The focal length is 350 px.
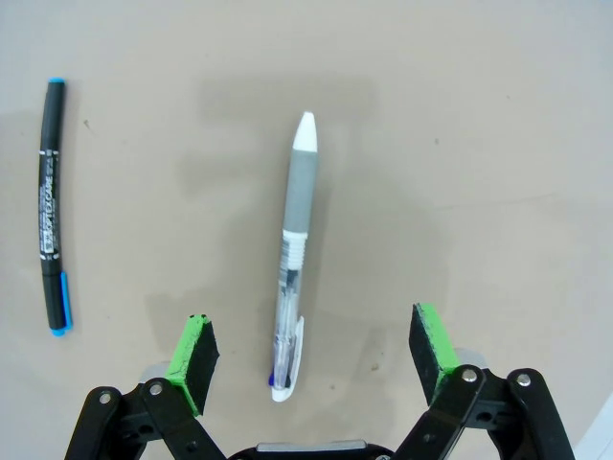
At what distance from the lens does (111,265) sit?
0.15 metres

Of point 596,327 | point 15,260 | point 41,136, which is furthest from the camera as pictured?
point 596,327

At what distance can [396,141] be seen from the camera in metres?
0.15

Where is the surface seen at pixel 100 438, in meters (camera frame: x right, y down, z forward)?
(-0.053, 0.052, 0.068)

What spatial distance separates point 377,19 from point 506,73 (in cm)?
7.4

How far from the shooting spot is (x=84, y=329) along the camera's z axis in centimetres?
16.0

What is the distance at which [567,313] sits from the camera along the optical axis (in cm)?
19.1

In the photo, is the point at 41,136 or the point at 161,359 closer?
the point at 41,136

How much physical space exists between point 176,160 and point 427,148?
0.12 meters

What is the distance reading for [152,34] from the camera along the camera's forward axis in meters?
0.13

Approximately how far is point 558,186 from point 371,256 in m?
0.12

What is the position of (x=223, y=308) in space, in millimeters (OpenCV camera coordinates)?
(-41, 34, 165)

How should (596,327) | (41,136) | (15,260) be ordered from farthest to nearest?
1. (596,327)
2. (15,260)
3. (41,136)

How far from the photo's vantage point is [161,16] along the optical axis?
0.416 feet

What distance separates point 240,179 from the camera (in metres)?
0.15

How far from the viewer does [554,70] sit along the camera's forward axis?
14.9 cm

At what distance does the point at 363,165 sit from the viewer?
0.15 m

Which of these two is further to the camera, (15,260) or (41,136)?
(15,260)

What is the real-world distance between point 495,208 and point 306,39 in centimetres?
12.7

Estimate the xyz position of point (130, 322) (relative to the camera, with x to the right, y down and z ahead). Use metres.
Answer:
(-0.092, 0.044, 0.162)

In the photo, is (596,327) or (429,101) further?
(596,327)

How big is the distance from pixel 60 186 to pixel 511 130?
233 mm

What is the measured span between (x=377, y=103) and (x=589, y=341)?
0.25 m
